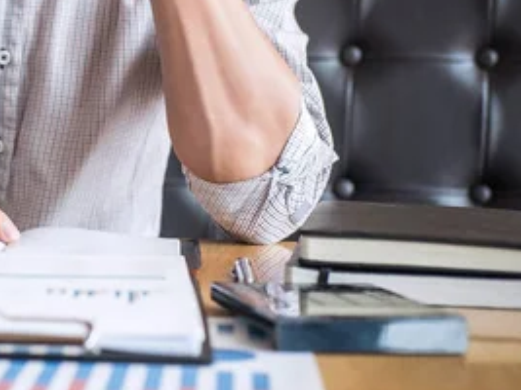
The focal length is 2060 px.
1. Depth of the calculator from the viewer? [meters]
~1.09m
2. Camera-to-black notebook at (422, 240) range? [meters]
~1.26m
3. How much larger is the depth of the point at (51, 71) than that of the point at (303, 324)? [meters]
~0.80m
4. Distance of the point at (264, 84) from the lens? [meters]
~1.66m
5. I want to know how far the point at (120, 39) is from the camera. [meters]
~1.88m
